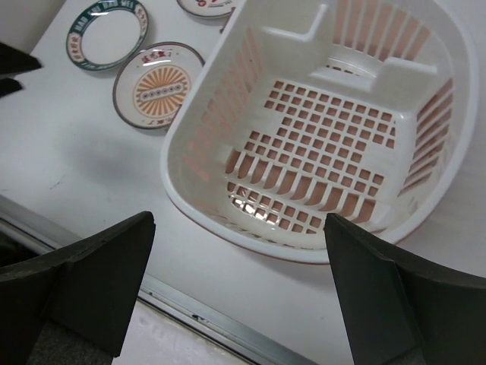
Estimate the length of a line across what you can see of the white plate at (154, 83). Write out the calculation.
Actual size ≈ 19.7 cm
Opposite edges: (130, 123), (177, 42)
Apparent size = sqrt((177 - 130)^2 + (123 - 42)^2) = 94 px
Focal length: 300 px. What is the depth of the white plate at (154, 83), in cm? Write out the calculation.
Depth = focal length * actual size / apparent size = 300 * 19.7 / 94 = 62.9 cm
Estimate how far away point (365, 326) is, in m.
0.096
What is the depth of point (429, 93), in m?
0.423
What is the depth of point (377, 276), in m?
0.087
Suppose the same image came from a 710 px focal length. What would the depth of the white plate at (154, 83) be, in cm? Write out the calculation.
Depth = focal length * actual size / apparent size = 710 * 19.7 / 94 = 148.8 cm
